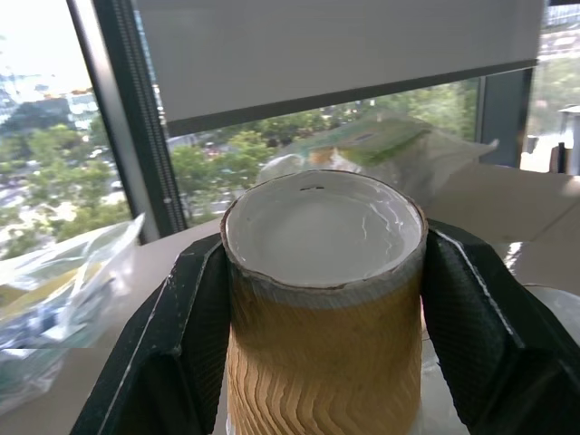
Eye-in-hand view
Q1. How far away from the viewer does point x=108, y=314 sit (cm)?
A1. Approx. 28.4 centimetres

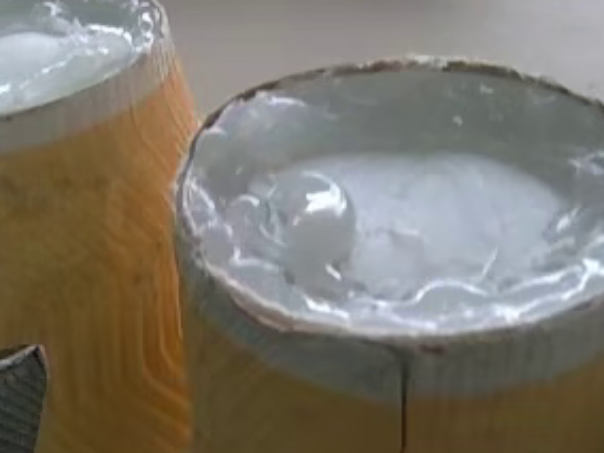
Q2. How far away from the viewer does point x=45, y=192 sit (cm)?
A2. Approx. 11.4 centimetres

